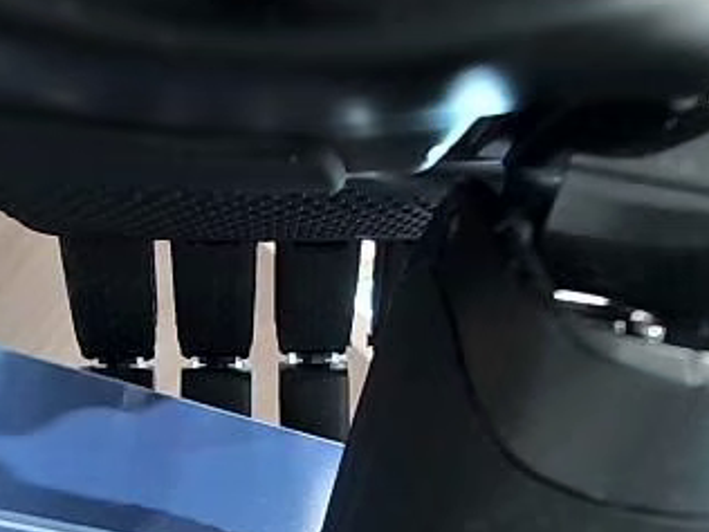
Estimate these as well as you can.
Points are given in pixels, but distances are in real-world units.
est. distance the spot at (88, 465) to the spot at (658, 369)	78 mm
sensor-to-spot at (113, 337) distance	147 mm
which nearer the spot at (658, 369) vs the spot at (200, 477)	the spot at (658, 369)
